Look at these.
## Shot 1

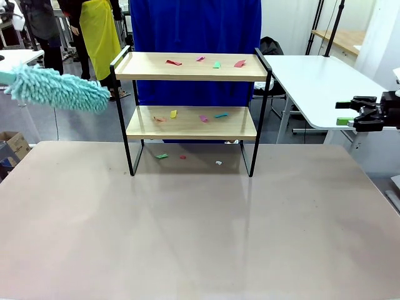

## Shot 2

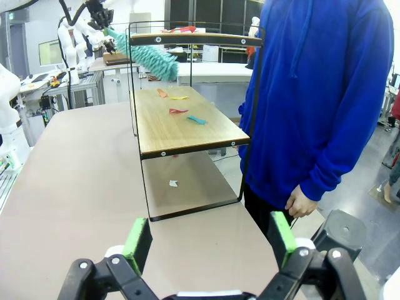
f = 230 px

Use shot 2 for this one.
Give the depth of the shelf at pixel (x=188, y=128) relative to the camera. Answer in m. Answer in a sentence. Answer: It's about 0.440 m away.
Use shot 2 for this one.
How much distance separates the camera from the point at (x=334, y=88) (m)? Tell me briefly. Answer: 0.385 m, roughly.
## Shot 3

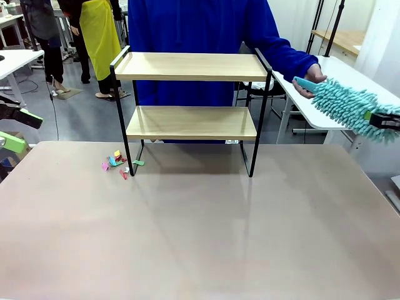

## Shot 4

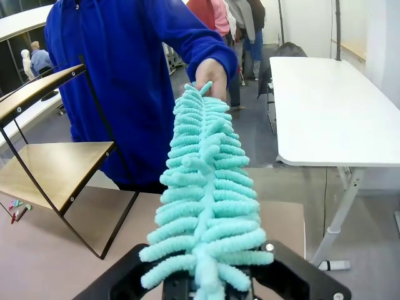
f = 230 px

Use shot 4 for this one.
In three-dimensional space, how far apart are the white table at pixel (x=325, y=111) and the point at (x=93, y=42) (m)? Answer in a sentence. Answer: It's about 0.780 m.
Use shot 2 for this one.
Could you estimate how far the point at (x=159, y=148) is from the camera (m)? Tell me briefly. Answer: Roughly 0.370 m.
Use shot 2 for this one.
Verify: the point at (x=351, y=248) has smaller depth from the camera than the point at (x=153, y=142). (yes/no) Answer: No.
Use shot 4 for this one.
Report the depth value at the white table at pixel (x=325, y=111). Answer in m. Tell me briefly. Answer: Roughly 0.730 m.
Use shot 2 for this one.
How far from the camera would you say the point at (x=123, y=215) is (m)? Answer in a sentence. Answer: The camera is 0.448 m from the point at (x=123, y=215).
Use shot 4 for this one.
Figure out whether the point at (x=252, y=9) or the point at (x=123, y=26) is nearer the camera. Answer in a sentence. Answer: That's the point at (x=123, y=26).
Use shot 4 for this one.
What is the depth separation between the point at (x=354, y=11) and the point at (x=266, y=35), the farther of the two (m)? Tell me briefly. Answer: Estimated 1.842 m.
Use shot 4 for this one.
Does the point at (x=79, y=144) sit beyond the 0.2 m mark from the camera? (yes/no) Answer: Yes.
